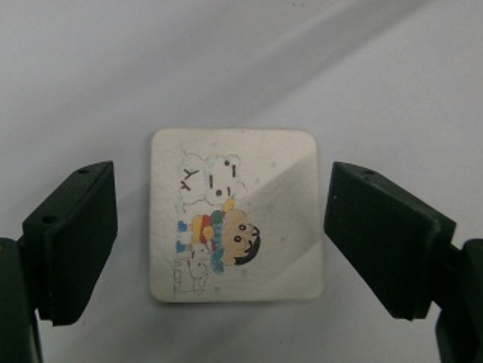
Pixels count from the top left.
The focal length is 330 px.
(1) The square cartoon card near (237,244) less wide than 1 inch? (Y/N)
Solution: N
